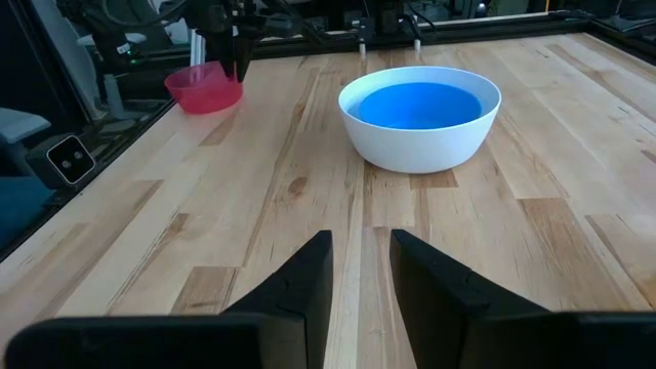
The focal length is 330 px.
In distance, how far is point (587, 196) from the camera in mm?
281

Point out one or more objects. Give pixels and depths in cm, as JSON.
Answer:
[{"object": "blue bowl", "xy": [416, 105], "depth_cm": 38.7}]

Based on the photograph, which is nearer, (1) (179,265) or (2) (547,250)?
(2) (547,250)

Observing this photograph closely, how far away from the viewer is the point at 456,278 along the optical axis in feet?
0.232

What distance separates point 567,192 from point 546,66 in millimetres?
328

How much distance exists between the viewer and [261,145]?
411mm

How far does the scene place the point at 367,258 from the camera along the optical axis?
25.4 cm

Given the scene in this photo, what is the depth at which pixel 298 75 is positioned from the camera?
0.598 m

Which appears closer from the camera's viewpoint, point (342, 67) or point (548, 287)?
point (548, 287)

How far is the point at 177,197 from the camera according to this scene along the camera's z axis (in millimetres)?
343

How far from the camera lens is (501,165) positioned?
327 mm

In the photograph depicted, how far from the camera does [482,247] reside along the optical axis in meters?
0.250

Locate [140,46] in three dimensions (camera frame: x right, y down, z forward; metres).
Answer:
(-0.449, -0.324, 0.772)

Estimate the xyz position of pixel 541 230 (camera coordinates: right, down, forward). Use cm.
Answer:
(16.3, 3.5, 25.7)

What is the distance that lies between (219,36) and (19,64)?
723mm

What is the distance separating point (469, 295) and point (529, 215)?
0.811 feet

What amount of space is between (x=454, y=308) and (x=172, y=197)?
33.9 centimetres

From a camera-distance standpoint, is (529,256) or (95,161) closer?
(529,256)
